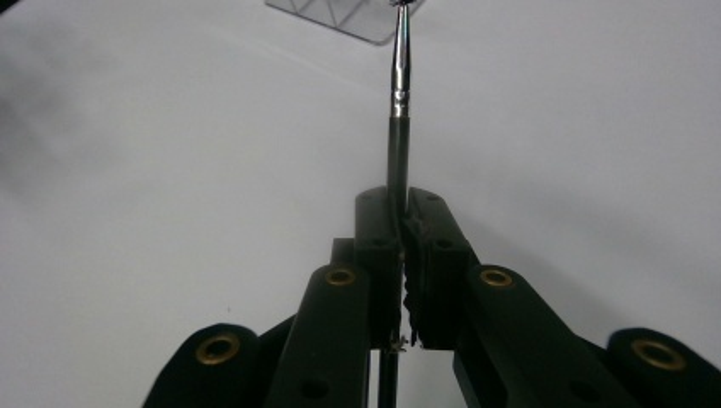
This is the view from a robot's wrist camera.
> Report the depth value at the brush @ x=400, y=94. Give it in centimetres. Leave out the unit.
8.3
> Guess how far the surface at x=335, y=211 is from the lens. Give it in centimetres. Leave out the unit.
21.1
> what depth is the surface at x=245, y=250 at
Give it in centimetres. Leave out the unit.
21.2
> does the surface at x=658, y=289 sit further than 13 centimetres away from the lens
Yes
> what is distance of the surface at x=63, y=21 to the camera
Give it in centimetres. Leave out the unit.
35.8
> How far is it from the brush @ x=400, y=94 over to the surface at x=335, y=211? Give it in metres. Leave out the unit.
0.134
